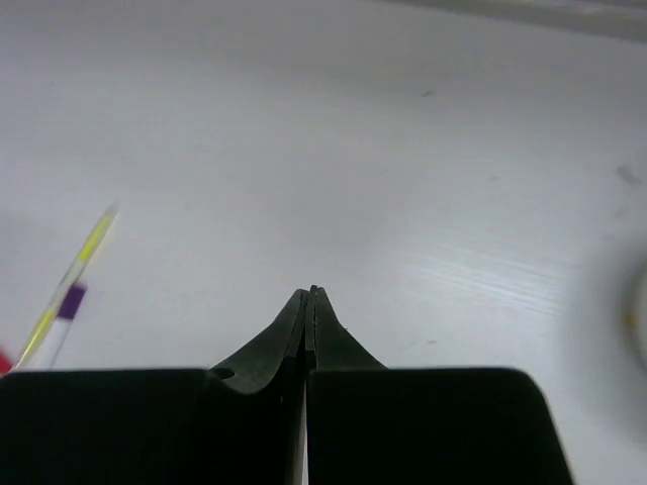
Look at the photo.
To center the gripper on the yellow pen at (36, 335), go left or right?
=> Left.
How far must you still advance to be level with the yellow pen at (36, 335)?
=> 0.079 m.
